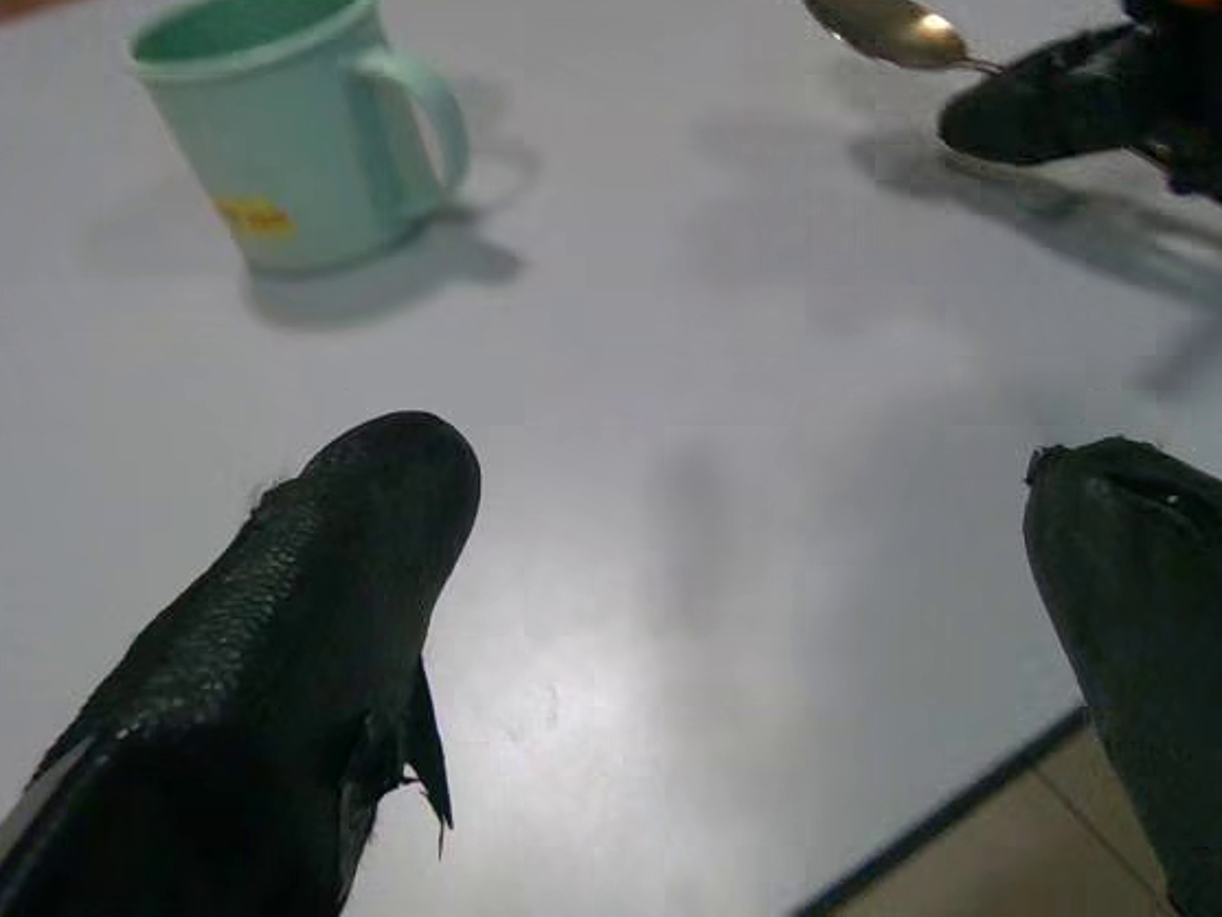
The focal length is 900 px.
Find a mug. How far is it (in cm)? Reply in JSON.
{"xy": [277, 82], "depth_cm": 26.1}
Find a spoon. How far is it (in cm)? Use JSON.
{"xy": [887, 27], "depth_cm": 28.7}
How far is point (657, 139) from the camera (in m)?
0.344
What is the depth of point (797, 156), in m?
0.321
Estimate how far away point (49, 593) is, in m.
0.225
